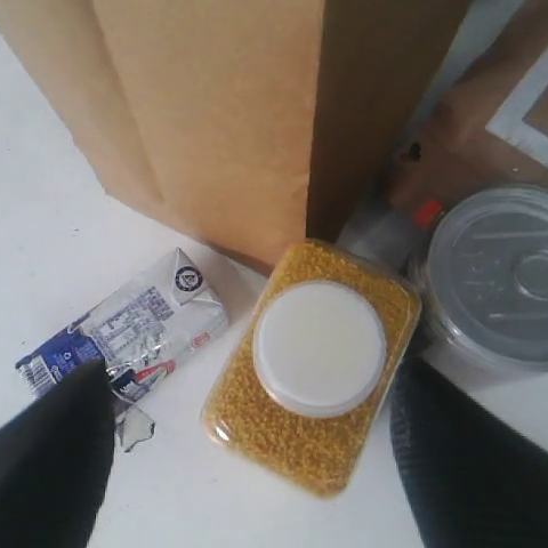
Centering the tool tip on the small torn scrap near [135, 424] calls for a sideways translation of 2.5 inches to the left.
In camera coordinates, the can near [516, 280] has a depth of 8.5 inches.
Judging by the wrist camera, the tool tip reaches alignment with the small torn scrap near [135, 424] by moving down.
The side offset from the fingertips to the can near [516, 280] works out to 4.0 inches to the right.
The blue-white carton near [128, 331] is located 7.0 inches from the end effector's fingertips.
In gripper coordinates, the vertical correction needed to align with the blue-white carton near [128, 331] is 2.7 inches down.
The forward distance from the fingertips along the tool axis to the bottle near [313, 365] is 1.7 inches.
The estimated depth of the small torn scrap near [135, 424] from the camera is 12.5 inches.
